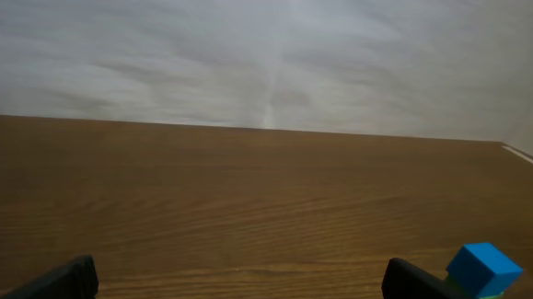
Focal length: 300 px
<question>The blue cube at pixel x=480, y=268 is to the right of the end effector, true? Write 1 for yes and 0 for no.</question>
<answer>1</answer>
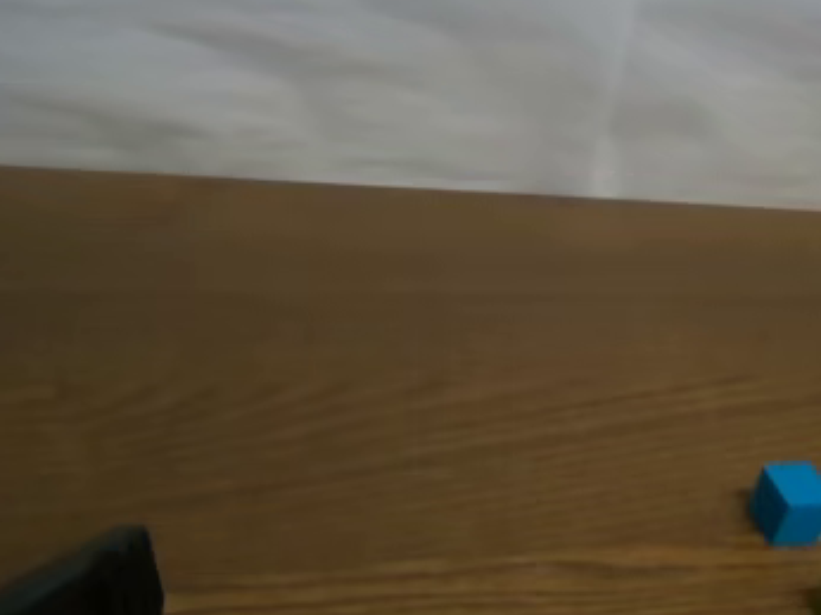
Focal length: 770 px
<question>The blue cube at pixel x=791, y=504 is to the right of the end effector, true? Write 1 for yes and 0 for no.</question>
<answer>1</answer>
